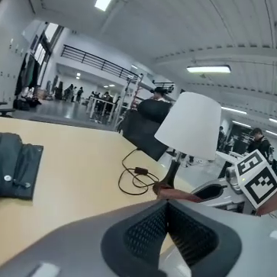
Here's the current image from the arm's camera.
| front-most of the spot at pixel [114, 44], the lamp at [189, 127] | the lamp at [189, 127] |
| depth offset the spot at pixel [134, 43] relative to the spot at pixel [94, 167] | 2545 millimetres |
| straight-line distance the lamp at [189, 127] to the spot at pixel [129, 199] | 286 millimetres |
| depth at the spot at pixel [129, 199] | 346 millimetres |
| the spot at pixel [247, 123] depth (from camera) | 3574 millimetres |
